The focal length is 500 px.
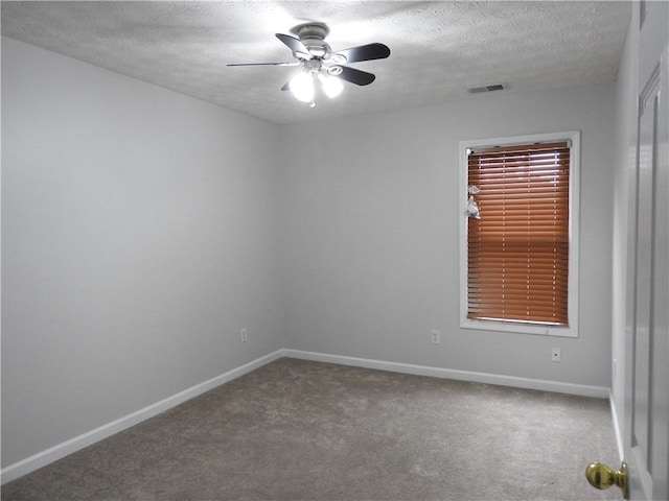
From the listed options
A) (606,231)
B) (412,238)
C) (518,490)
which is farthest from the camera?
(412,238)

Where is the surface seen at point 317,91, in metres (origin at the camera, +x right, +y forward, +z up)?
(-0.14, 4.05, 1.29)

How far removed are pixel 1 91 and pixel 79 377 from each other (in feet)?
5.93

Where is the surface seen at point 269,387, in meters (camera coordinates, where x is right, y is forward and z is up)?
(-0.58, 4.43, -1.22)

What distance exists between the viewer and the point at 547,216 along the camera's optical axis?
4.20 metres

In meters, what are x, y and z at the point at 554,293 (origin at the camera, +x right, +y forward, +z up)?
(1.85, 4.21, -0.37)

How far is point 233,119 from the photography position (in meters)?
4.66

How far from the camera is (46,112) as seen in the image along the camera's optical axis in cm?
306

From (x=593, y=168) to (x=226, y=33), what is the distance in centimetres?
298

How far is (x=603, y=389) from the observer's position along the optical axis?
4.04 m

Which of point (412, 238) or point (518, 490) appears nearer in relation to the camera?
point (518, 490)

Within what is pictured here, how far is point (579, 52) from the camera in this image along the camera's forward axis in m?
3.22

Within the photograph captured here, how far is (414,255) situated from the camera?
4.72 metres

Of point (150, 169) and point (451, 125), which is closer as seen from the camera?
point (150, 169)

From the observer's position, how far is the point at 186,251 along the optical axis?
4.17 m

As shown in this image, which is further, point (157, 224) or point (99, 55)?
point (157, 224)

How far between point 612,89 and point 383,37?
6.99ft

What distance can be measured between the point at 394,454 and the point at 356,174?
273 cm

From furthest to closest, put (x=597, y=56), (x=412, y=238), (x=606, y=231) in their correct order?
(x=412, y=238), (x=606, y=231), (x=597, y=56)

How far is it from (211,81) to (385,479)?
2.99 metres

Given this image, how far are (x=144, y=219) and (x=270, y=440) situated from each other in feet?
6.09

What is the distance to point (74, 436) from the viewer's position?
326cm

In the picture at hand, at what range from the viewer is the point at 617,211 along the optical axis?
3436 millimetres
